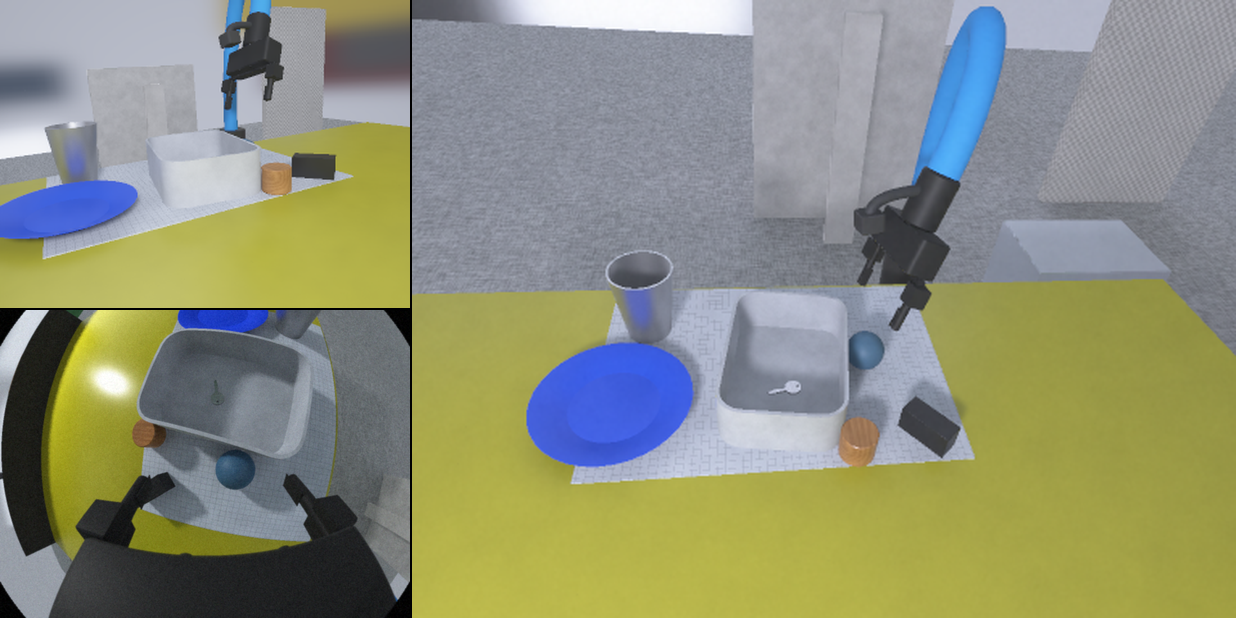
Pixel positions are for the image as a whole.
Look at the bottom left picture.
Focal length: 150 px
(1) What is the distance between the camera and the plate at (222, 319)? I need it in centimeters. Just the number.
Solution: 20.7
(2) fingertips to the ball at (235, 469), forward component along the tool axis only? I need it in centimeters. Just the number.
Solution: 6.2
(3) Which way is the ball at (235, 469) from the fingertips, left or right, and how far? I need it in centimeters. Just the number. Count right as positive.
Solution: +2.5
(4) Does the end effector have to travel left to line up with the plate at (222, 319)?
Solution: Nope.
(5) to point at the cylinder at (148, 434) how must the gripper move in left right and up down
I need it in centimeters. Just the number. Positive means right and down.
Solution: [-10.2, -0.5]
